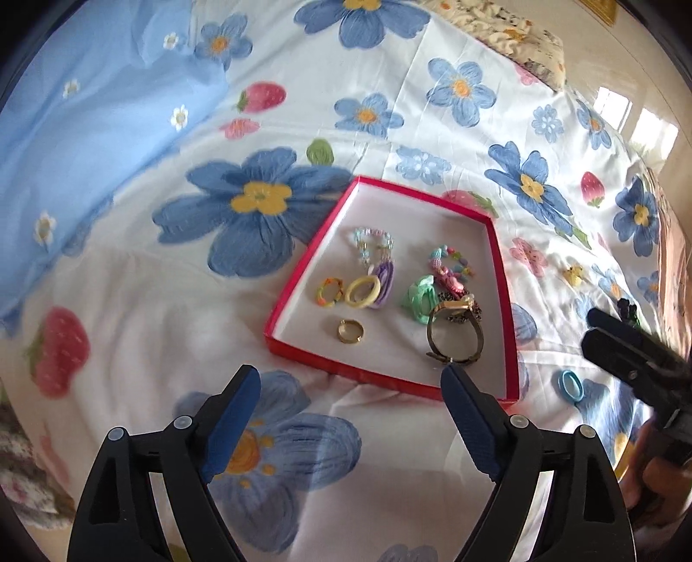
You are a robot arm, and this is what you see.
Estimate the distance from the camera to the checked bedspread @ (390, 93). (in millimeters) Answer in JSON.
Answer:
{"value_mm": null}
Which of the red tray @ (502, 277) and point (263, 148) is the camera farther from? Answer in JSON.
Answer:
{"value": "point (263, 148)"}
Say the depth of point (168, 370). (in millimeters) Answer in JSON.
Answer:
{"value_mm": 213}
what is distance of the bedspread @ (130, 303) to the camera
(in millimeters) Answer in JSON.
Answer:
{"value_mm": 235}
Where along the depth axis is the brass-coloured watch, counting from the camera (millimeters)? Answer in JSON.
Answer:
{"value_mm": 277}
